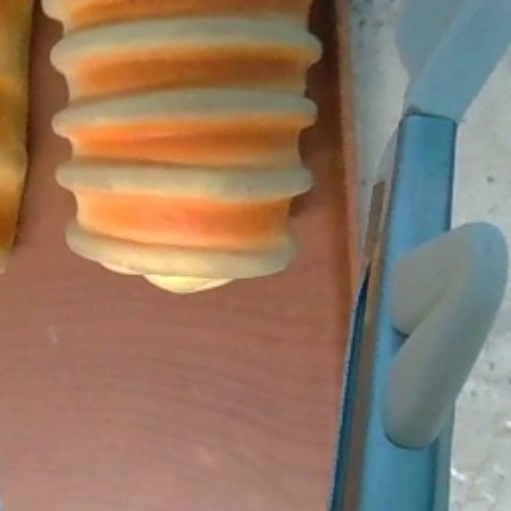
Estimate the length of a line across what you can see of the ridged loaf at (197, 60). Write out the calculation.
True size ≈ 6.3 cm
Edge pixels: (51, 60), (319, 60)
Size in the image = 319 - 51 = 268 px
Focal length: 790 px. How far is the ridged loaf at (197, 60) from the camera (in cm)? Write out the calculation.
Distance = focal length × true size / size in the image = 790 × 6.3 / 268 = 18.6 cm
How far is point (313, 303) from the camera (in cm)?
21.1
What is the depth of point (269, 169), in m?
0.178
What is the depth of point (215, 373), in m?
0.219
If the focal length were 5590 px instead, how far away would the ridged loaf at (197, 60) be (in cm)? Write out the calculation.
Distance = focal length × true size / size in the image = 5590 × 6.3 / 268 = 131.4 cm
